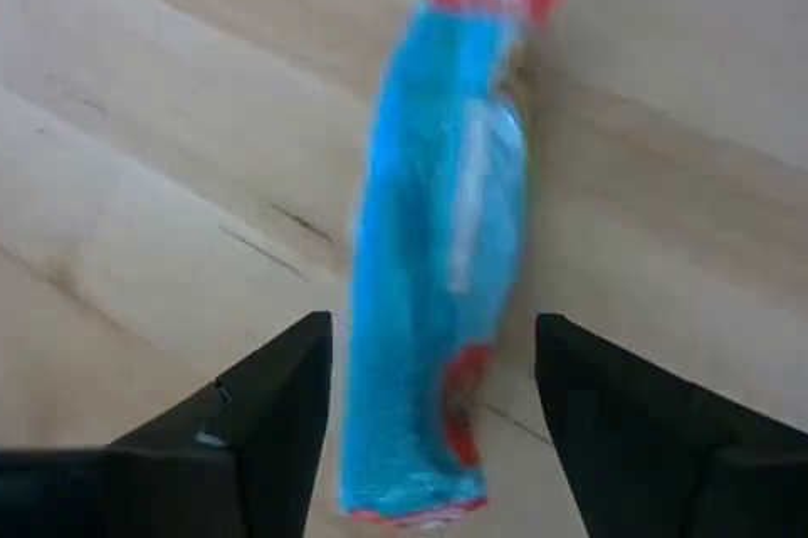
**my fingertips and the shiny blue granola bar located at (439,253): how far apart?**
around 0.02 m

